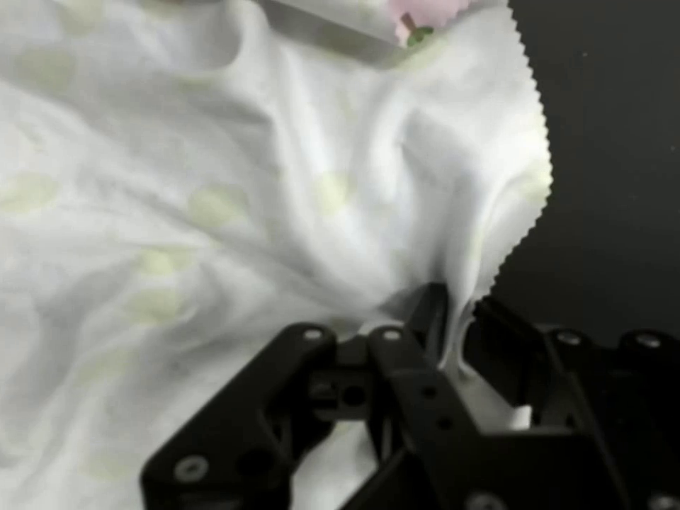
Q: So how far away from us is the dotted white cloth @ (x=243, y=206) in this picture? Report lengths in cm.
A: I'd say 16.1cm.
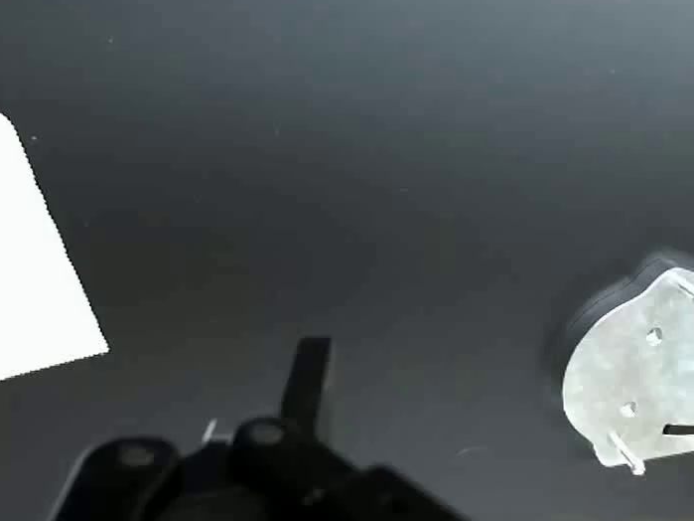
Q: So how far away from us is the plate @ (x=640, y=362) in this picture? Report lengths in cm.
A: I'd say 58.4cm.
